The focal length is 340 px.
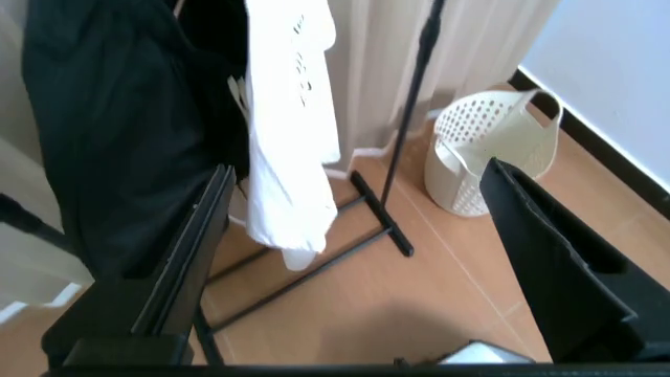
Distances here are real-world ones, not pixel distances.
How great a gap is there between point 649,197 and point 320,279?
1.306 meters

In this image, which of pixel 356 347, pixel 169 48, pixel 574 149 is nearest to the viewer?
pixel 169 48

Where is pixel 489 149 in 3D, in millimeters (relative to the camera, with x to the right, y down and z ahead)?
(635, -158, 1360)

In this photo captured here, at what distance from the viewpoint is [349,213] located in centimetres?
133.2

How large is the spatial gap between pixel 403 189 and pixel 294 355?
74.7cm

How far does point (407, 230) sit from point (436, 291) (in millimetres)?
243

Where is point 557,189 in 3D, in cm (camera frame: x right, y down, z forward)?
(92.2, 0.2, 137.3)

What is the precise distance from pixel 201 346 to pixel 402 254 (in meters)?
0.751

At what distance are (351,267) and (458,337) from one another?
1.357 ft

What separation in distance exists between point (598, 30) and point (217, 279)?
168.9cm

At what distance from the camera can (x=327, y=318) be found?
1134 mm

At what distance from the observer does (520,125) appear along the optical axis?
1233 millimetres

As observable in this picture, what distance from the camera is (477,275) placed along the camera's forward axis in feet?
3.903

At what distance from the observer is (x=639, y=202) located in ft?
4.330

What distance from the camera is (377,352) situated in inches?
42.18

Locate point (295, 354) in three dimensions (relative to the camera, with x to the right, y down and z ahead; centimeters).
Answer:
(-11.4, 53.2, 108.4)

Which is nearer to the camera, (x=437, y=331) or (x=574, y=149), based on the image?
(x=437, y=331)

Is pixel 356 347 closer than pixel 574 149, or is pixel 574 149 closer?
pixel 356 347

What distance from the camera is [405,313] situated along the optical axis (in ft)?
3.716

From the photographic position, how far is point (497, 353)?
0.834m

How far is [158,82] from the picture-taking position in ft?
1.164

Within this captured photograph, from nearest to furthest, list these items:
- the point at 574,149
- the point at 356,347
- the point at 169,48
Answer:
the point at 169,48 < the point at 356,347 < the point at 574,149
